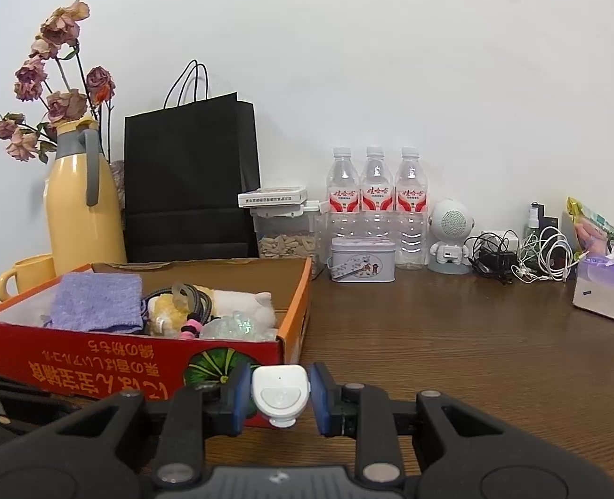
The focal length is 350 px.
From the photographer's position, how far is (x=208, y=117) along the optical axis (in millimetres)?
569

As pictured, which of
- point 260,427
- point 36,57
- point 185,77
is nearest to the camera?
point 260,427

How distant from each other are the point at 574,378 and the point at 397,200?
0.438 meters

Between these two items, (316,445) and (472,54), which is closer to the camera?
(316,445)

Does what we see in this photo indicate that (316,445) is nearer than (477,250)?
Yes

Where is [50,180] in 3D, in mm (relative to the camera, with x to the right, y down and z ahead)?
(-443, -136, 484)

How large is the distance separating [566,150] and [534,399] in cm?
62.9

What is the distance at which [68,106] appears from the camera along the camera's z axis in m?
0.501

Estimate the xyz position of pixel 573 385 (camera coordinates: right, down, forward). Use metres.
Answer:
(0.248, 0.113, 0.232)

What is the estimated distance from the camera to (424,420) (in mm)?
78

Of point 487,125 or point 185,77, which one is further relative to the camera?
point 185,77

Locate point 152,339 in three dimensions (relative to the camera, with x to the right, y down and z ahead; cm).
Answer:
(-10.1, 5.8, 20.9)

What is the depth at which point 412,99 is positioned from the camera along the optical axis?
2.046ft

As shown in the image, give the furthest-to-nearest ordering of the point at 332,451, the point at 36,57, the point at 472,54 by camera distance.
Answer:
the point at 472,54 → the point at 36,57 → the point at 332,451

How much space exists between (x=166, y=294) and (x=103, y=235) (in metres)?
0.300

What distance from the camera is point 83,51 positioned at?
2.200ft

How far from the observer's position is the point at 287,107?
2.155ft

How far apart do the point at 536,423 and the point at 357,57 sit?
2.180 feet

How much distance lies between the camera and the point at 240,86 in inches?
25.91

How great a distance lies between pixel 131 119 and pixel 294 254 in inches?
16.49

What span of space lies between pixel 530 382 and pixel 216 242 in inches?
20.56

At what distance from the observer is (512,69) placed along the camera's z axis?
0.576 meters

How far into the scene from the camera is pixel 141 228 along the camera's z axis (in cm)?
62.4
